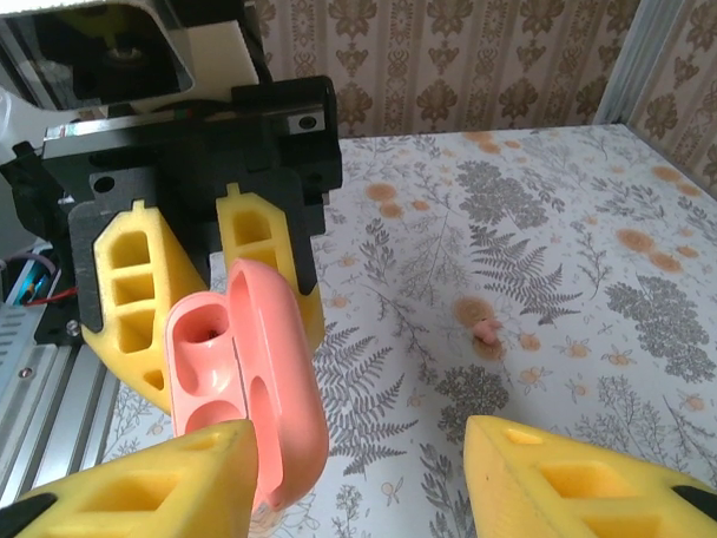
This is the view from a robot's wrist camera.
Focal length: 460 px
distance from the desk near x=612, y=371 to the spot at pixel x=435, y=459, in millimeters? 183 mm
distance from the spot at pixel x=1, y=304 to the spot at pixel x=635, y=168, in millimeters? 789 mm
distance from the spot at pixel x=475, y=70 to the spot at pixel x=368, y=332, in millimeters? 511 mm
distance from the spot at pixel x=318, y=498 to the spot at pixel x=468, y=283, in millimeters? 255 mm
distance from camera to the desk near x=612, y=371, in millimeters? 403 mm
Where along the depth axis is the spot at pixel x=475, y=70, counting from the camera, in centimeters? 72.6 cm
